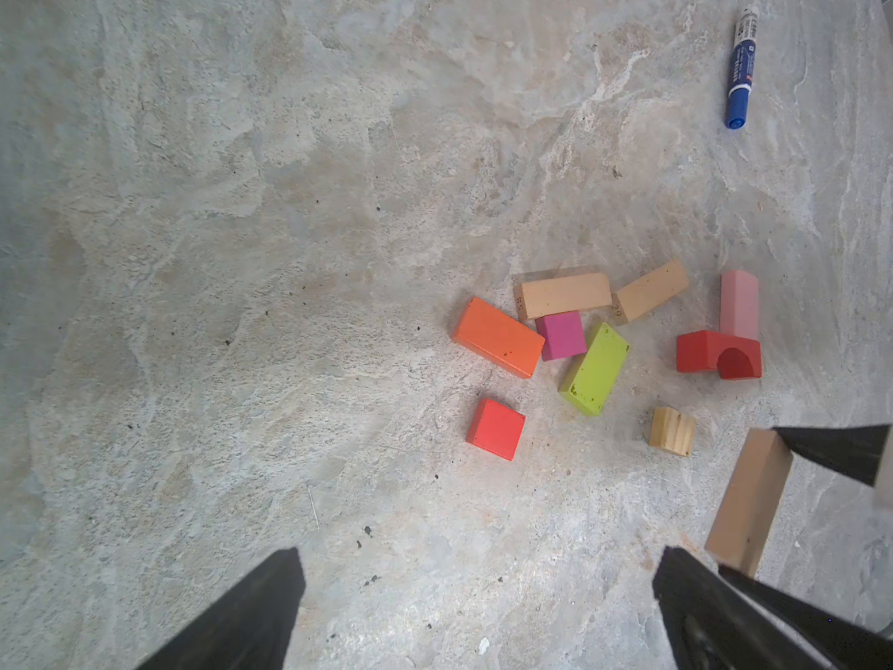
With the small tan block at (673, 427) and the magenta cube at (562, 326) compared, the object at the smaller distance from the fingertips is the magenta cube.
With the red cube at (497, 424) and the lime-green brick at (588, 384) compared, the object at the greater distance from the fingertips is the lime-green brick.
